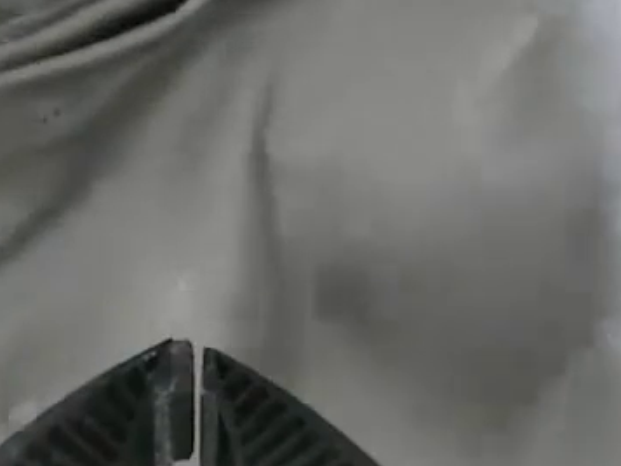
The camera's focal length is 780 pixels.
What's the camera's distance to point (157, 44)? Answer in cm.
about 15.9 cm
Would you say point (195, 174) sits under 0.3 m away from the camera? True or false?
true
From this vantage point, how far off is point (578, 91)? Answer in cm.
about 17.2 cm
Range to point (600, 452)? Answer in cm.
about 20.4 cm
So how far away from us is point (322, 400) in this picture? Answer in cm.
about 19.2 cm
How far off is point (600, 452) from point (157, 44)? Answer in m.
about 0.148 m
